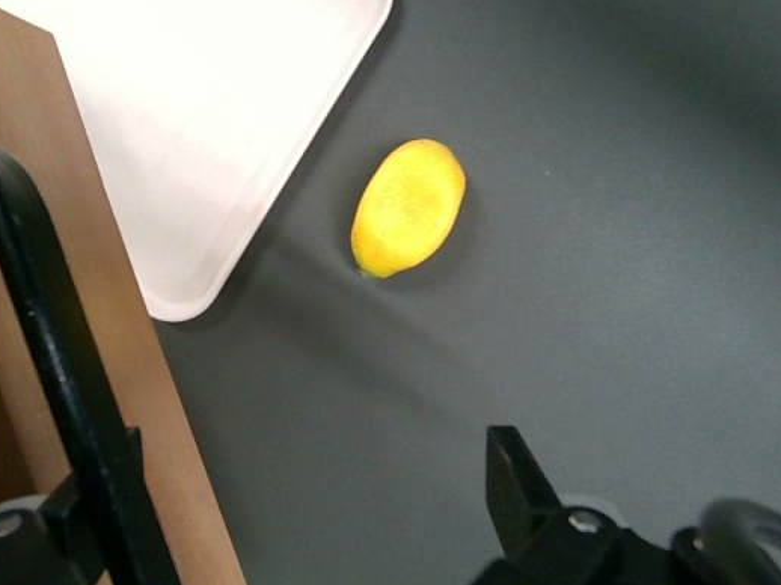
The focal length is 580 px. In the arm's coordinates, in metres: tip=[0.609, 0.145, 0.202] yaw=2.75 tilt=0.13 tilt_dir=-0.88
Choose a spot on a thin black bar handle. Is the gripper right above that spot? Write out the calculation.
Thin black bar handle: at (23, 267)
Spot straight below the gripper: (373, 298)
Offset right in the image ≈ -0.045 m
Offset up in the image ≈ 0.051 m
Image right, in the arm's axes = (cos(yaw), sin(yaw)) = (cos(2.75), sin(2.75)) = (-0.924, 0.382)
Image up, in the arm's axes = (-sin(yaw), cos(yaw)) = (-0.382, -0.924)
Move = offset right · image right + offset up · image up = -0.045 · (-0.924, 0.382) + 0.051 · (-0.382, -0.924) = (0.022, -0.064) m
Goal = tip + move = (0.609, 0.145) + (0.022, -0.064) = (0.631, 0.081) m
Distance to move = √(0.022² + (-0.064)²) = 0.068 m
Lined up (within 0.02 m)? 0.068 ≥ 0.02, so no
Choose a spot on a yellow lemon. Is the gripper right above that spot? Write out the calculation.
Yellow lemon: at (409, 208)
Spot straight below the gripper: (373, 298)
Offset right in the image ≈ 0.024 m
Offset up in the image ≈ 0.057 m
Image right, in the arm's axes = (cos(yaw), sin(yaw)) = (cos(2.75), sin(2.75)) = (-0.924, 0.382)
Image up, in the arm's axes = (-sin(yaw), cos(yaw)) = (-0.382, -0.924)
Move = offset right · image right + offset up · image up = 0.024 · (-0.924, 0.382) + 0.057 · (-0.382, -0.924) = (-0.044, -0.044) m
Goal = tip + move = (0.609, 0.145) + (-0.044, -0.044) = (0.565, 0.101) m
Distance to move = √((-0.044)² + (-0.044)²) = 0.062 m
Lined up (within 0.02 m)? 0.062 ≥ 0.02, so no
